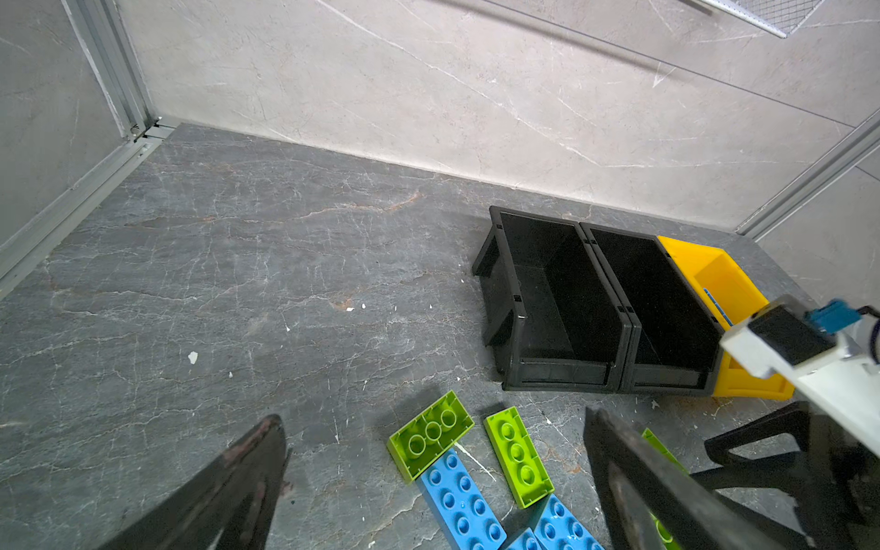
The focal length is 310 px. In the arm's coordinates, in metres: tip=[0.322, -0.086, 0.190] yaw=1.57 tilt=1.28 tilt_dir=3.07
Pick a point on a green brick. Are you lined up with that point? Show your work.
Green brick: at (527, 476)
Going straight down, the gripper lands at: (377, 532)
Offset right in the image ≈ 0.116 m
Offset up in the image ≈ 0.034 m
Image right, in the arm's axes = (cos(yaw), sin(yaw)) = (cos(1.57), sin(1.57)) = (0.001, 1.000)
Image up, in the arm's axes = (-sin(yaw), cos(yaw)) = (-1.000, 0.001)
Move = offset right × image right + offset up × image up = 0.116 × (0.001, 1.000) + 0.034 × (-1.000, 0.001) = (-0.034, 0.116) m
Goal = tip + move = (0.322, -0.086) + (-0.034, 0.116) = (0.288, 0.030) m
Length of the move = √((-0.034)² + 0.116²) = 0.121 m
Lined up (within 0.02 m)? 0.121 ≥ 0.02, so no
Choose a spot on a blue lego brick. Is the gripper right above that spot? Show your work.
Blue lego brick: at (462, 512)
Going straight down, the gripper lands at: (377, 532)
Offset right in the image ≈ 0.057 m
Offset up in the image ≈ 0.009 m
Image right, in the arm's axes = (cos(yaw), sin(yaw)) = (cos(1.57), sin(1.57)) = (0.001, 1.000)
Image up, in the arm's axes = (-sin(yaw), cos(yaw)) = (-1.000, 0.001)
Move = offset right × image right + offset up × image up = 0.057 × (0.001, 1.000) + 0.009 × (-1.000, 0.001) = (-0.009, 0.057) m
Goal = tip + move = (0.322, -0.086) + (-0.009, 0.057) = (0.313, -0.029) m
Length of the move = √((-0.009)² + 0.057²) = 0.058 m
Lined up (within 0.02 m)? 0.058 ≥ 0.02, so no
